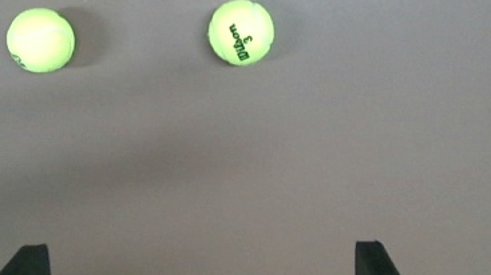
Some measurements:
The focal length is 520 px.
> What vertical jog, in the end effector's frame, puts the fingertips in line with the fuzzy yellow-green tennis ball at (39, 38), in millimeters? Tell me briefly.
Go 44 millimeters up.
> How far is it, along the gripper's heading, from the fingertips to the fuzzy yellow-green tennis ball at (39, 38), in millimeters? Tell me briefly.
It's 363 millimeters.
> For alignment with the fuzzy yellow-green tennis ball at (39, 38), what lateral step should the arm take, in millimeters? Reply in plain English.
Roughly 184 millimeters to the left for the fuzzy yellow-green tennis ball at (39, 38).
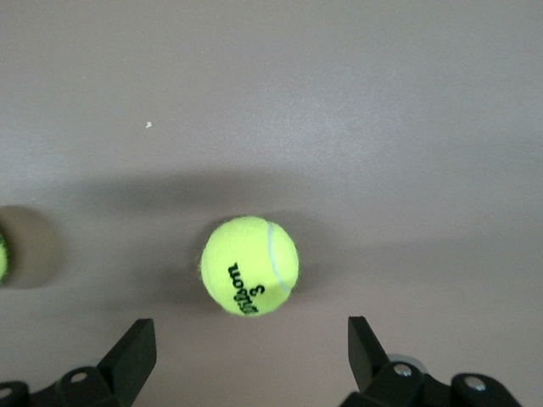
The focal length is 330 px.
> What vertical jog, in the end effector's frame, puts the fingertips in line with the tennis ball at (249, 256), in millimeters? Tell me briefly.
Go 22 millimeters up.
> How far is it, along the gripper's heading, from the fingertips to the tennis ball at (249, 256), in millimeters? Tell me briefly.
It's 45 millimeters.
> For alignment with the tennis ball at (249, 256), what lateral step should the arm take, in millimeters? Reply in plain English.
Roughly 4 millimeters to the left for the tennis ball at (249, 256).
